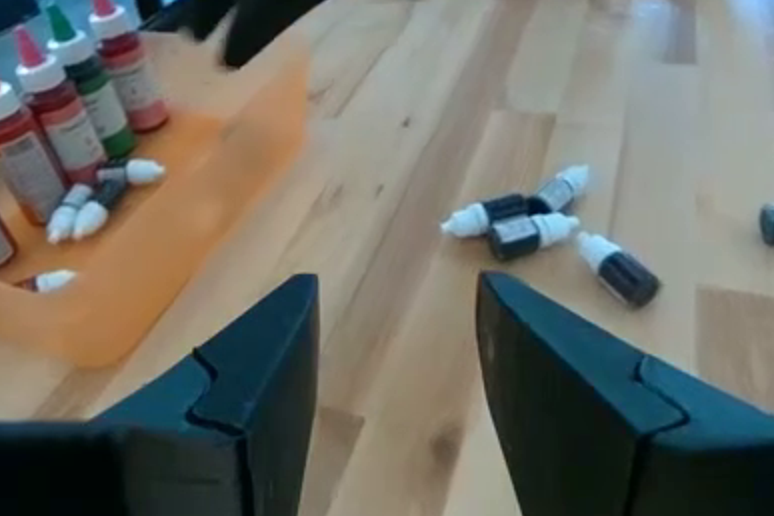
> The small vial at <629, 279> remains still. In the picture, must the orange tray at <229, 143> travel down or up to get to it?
Down.
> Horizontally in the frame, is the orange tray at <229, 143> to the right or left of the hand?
Left.
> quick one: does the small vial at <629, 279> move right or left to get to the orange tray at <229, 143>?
Left.
